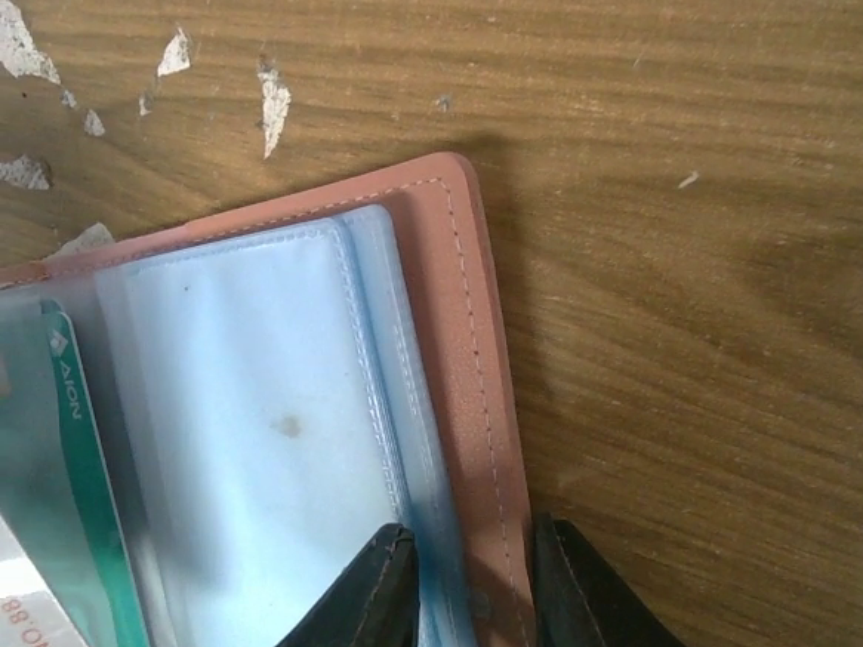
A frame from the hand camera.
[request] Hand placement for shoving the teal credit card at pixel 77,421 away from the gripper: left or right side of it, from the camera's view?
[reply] Right
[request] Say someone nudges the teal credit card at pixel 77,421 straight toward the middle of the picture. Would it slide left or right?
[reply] Right
